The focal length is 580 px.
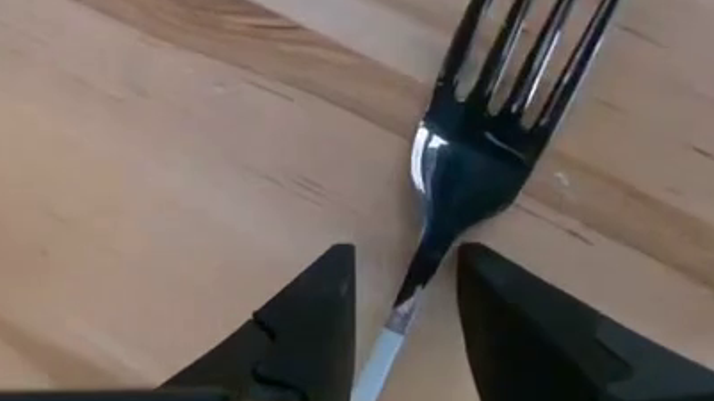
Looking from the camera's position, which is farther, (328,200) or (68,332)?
(68,332)

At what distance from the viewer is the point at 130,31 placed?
0.107 metres

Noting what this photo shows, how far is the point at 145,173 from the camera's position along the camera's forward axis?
11.7 centimetres

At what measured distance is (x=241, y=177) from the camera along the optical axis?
0.111 m

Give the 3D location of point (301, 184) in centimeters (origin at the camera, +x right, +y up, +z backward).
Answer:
(-1.0, 0.3, -10.8)

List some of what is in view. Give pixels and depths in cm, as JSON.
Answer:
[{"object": "orange-handled fork", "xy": [476, 168], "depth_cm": 9.7}]

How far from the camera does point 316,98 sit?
0.332ft

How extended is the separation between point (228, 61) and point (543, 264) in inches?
2.61

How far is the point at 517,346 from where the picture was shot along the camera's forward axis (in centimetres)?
8.2

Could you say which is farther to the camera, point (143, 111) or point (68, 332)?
point (68, 332)

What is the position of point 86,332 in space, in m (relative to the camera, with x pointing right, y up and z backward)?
(-0.063, -0.031, -0.137)

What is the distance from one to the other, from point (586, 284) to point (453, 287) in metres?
0.023

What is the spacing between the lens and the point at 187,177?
4.50 inches

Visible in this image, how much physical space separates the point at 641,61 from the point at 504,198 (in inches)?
1.17

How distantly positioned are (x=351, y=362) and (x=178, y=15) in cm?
6.8

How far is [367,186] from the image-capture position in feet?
0.343

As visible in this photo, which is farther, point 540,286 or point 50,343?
point 50,343

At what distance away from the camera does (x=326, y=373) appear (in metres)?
0.067
